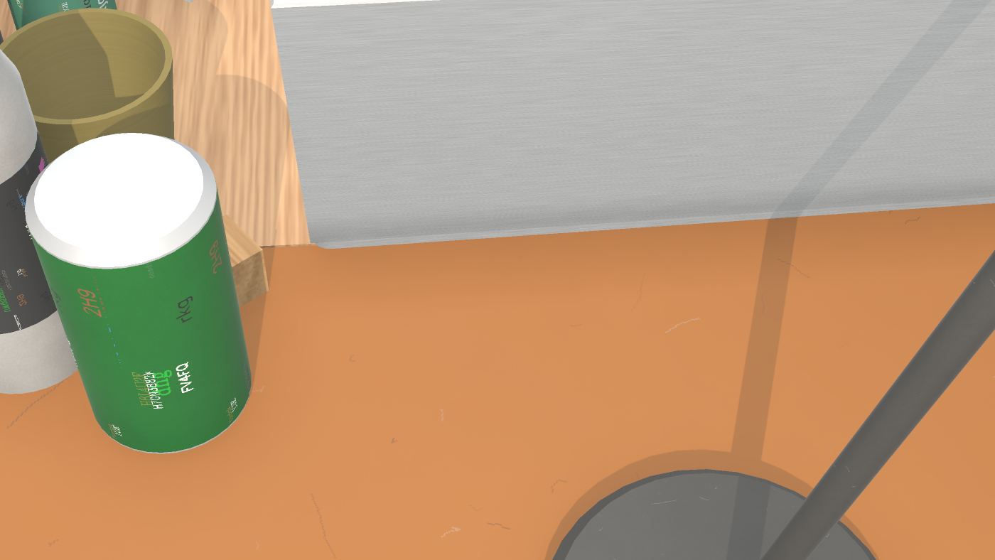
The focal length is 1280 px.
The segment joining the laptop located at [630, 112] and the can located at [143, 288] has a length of 19.0 centimetres.
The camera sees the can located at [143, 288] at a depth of 44.1 centimetres.
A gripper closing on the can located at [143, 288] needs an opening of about 6.4 centimetres.
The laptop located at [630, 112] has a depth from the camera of 48.5 centimetres.
